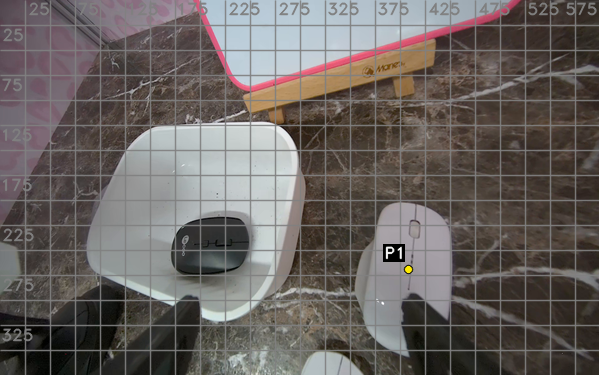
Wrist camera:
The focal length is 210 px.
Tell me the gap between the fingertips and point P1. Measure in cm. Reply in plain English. Distance from the fingertips to point P1: 10.4 cm.
